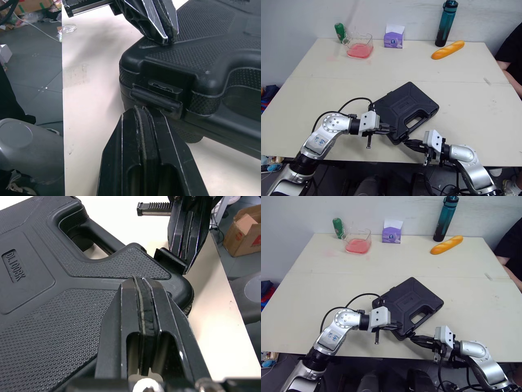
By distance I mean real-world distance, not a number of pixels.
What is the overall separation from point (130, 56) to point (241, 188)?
0.332 ft

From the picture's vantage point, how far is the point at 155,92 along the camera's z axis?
9.3 cm

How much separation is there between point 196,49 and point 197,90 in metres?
0.029

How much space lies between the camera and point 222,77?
0.077m

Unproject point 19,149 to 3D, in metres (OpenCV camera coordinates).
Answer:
(-0.188, 0.085, 0.264)

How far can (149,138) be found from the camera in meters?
0.063

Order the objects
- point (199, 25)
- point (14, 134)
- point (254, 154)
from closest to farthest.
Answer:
point (254, 154) → point (199, 25) → point (14, 134)

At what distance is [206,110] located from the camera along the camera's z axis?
0.264ft

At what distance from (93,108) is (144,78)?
0.242ft

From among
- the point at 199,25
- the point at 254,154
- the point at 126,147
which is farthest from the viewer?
the point at 199,25

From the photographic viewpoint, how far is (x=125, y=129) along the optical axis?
0.221ft

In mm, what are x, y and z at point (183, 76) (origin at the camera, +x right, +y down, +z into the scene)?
(27, -11, 81)

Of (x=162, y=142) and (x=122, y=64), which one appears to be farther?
(x=122, y=64)

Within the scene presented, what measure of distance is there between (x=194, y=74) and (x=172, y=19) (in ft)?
0.122

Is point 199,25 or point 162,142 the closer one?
point 162,142

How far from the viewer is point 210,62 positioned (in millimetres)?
80

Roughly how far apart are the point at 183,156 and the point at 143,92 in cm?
4.6

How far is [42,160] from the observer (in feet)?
0.982

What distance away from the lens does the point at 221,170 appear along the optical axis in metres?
0.097

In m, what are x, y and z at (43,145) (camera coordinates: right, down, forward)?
(-0.169, 0.090, 0.306)

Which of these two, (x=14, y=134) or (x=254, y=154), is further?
(x=14, y=134)

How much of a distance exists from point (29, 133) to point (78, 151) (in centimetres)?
22.6

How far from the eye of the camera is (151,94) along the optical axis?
0.304ft
